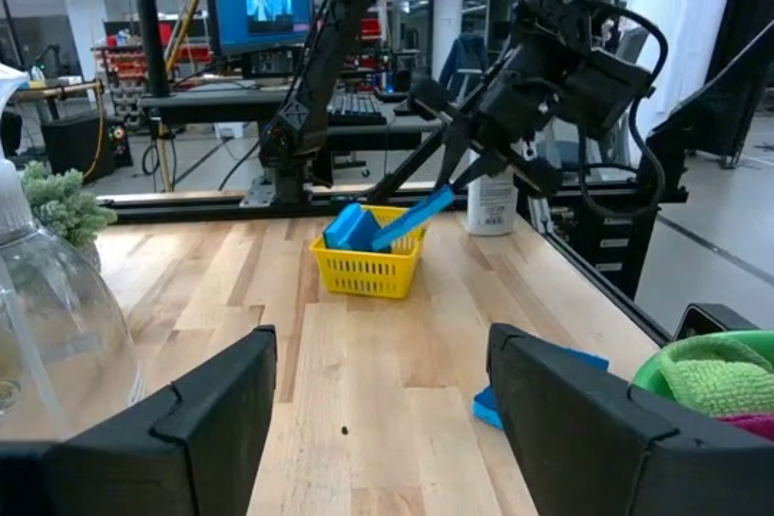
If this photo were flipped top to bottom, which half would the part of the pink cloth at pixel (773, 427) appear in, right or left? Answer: right
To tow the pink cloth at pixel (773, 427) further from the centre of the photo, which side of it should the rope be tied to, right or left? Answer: right
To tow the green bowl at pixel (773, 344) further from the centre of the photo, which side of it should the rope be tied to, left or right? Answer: right
